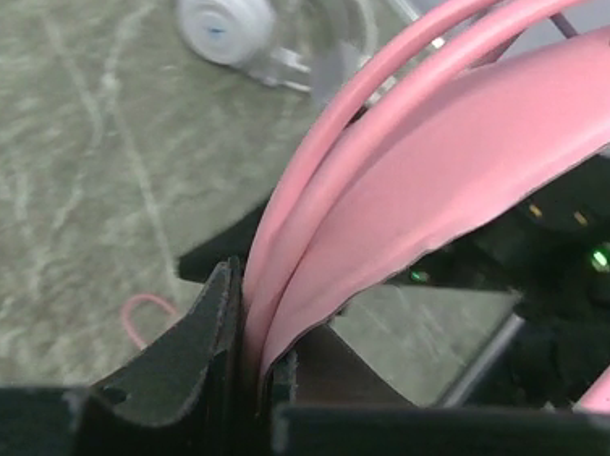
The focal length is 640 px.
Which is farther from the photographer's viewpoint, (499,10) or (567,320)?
(567,320)

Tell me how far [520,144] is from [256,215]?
0.954ft

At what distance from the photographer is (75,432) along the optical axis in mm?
35

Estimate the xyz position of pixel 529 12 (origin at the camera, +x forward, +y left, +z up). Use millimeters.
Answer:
(100, -36, 35)

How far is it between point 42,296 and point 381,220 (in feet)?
1.52

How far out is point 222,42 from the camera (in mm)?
597

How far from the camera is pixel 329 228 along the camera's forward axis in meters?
0.10

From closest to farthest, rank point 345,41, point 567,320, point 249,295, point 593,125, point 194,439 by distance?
1. point 194,439
2. point 593,125
3. point 249,295
4. point 567,320
5. point 345,41

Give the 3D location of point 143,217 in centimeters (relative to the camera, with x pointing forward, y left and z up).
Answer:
(55.9, 14.3, 0.9)

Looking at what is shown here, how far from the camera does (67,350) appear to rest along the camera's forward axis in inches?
19.59

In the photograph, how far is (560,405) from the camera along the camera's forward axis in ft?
1.99

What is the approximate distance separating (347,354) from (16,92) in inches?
21.35

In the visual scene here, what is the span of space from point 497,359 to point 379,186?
59.6 centimetres

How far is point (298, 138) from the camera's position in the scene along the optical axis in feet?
2.15

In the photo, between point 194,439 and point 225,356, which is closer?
point 194,439

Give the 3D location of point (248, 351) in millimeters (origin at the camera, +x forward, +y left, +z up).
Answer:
(99, 9, -19)

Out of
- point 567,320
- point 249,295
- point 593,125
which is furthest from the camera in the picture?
point 567,320

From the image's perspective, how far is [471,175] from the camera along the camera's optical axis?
3.68 inches

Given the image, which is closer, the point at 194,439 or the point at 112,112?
the point at 194,439

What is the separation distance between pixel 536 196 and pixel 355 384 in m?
0.24

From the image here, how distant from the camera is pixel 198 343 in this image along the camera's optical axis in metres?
0.10

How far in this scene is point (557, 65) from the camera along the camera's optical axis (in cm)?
9.9

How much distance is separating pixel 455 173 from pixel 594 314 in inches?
12.07
